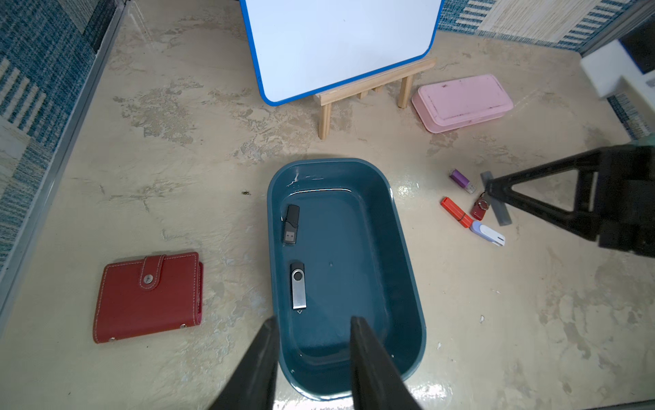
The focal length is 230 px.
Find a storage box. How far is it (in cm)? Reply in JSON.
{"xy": [453, 104], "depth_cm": 42.9}
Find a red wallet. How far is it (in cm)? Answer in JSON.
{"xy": [151, 289], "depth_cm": 26.2}
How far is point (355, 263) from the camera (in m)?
0.327
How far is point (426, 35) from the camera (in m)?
0.361
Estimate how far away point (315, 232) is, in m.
0.333
